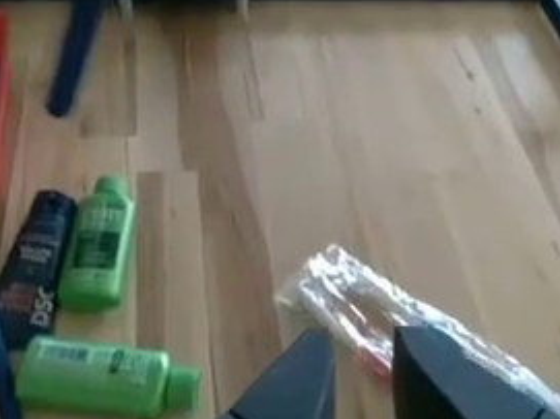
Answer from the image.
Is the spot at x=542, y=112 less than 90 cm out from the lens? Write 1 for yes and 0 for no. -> 1
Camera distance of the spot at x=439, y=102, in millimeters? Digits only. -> 575
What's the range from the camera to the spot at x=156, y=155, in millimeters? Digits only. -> 509
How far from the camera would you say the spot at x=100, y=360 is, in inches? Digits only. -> 14.6
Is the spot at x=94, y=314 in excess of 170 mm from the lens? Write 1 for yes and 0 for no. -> 1
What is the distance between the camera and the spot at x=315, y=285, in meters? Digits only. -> 0.435
